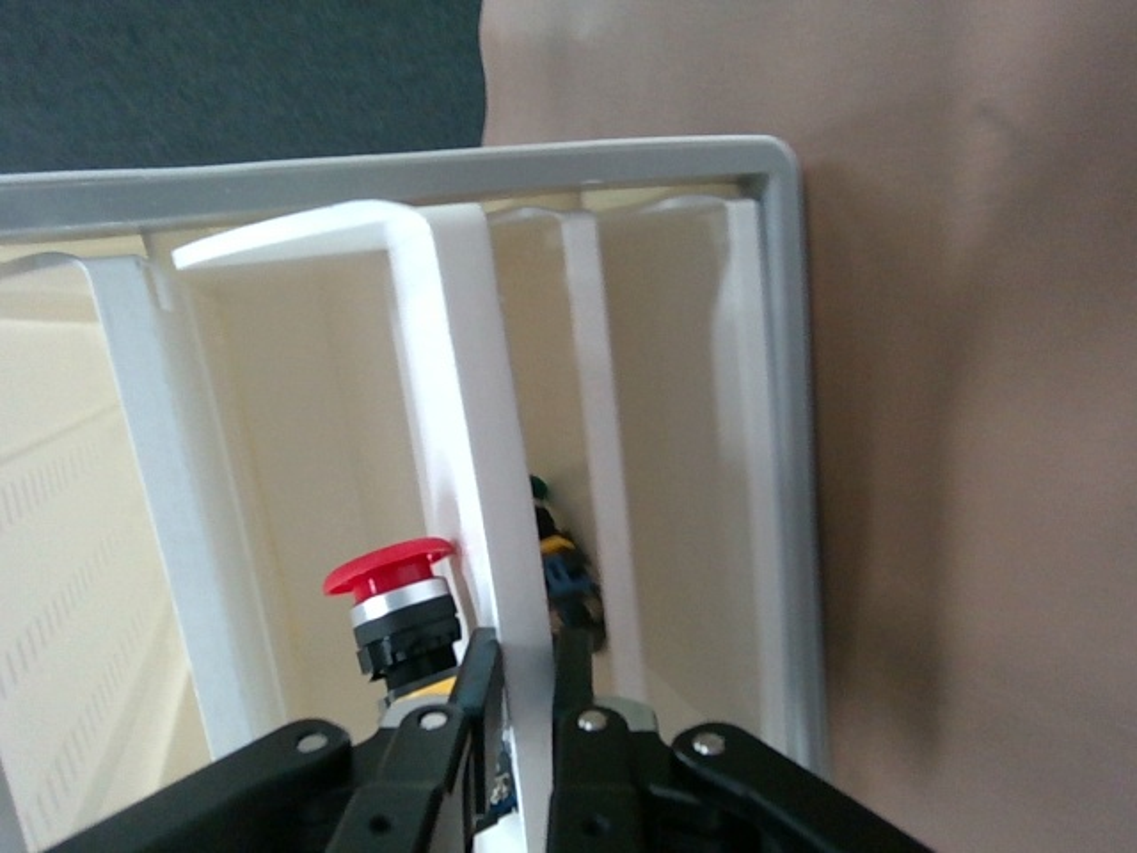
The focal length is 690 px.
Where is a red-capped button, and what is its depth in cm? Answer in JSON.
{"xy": [393, 567], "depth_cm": 17.4}
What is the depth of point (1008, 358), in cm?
18.9
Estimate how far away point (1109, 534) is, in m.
0.171
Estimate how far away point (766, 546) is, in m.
0.275
